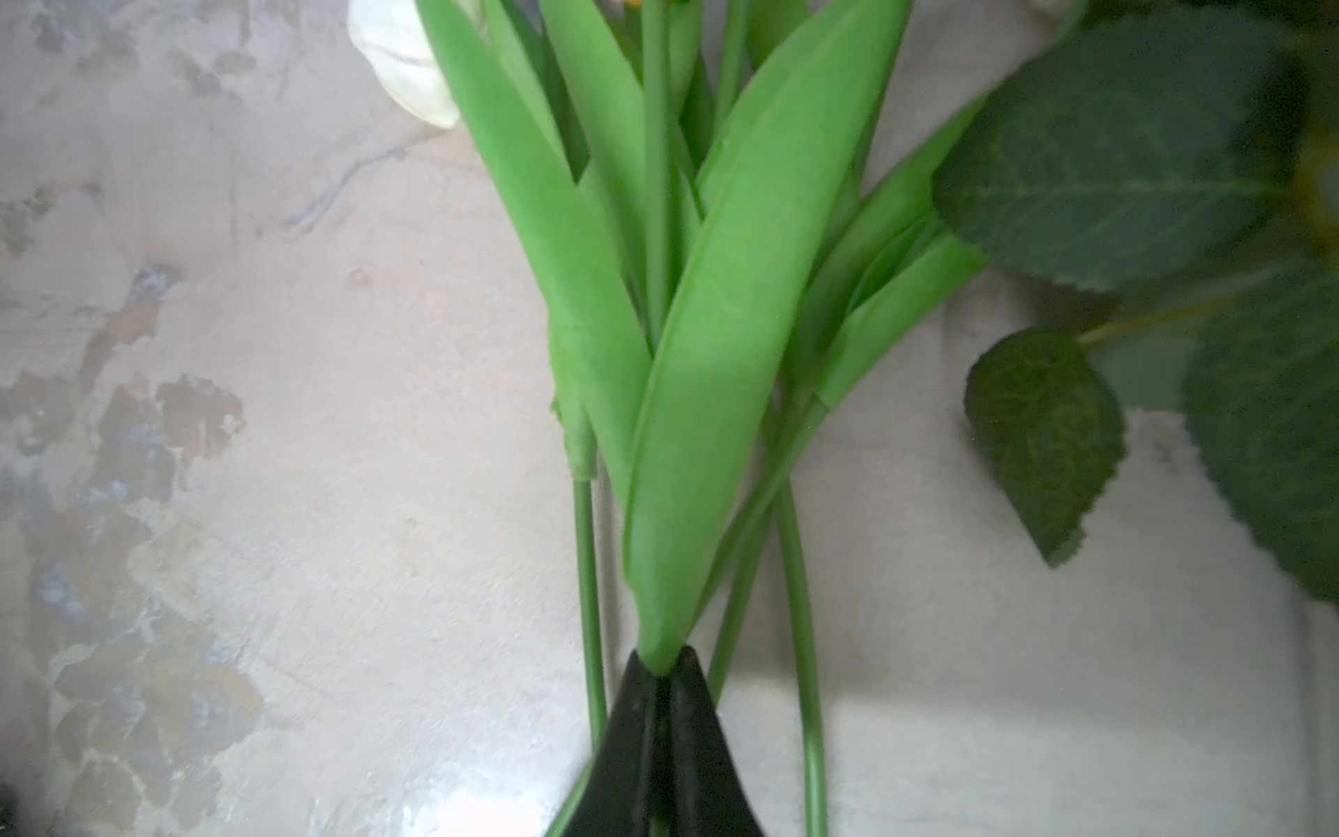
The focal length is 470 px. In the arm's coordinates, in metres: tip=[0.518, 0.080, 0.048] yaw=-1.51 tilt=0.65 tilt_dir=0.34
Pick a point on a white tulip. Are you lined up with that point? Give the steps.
White tulip: at (388, 36)
Going straight down, the gripper lands at: (678, 642)
Error right in the image ~ -0.068 m
Error up in the image ~ 0.141 m
Image right, in the arm's axes = (cos(yaw), sin(yaw)) = (cos(-1.51), sin(-1.51)) = (0.061, -0.998)
Image up, in the arm's axes = (-sin(yaw), cos(yaw)) = (0.998, 0.061)
Move = error right * image right + error up * image up = -0.068 * (0.061, -0.998) + 0.141 * (0.998, 0.061) = (0.137, 0.076) m
Goal = tip + move = (0.518, 0.080) + (0.137, 0.076) = (0.655, 0.156) m
Length of the move = sqrt(0.137**2 + 0.076**2) = 0.157 m
Lined up (within 0.02 m)? 0.157 >= 0.02, so no
